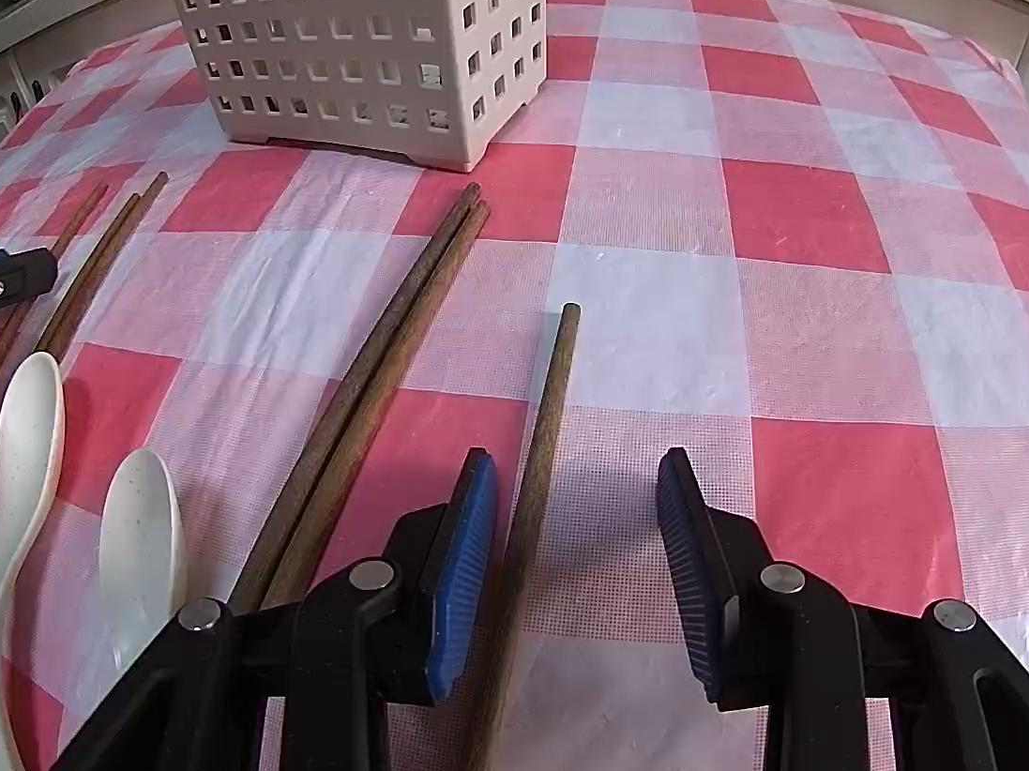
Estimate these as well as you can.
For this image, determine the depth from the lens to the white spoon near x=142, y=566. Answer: 9.8 centimetres
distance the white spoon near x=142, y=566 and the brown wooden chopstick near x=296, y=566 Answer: 4.0 centimetres
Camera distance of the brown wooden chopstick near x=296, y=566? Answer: 11.3 centimetres
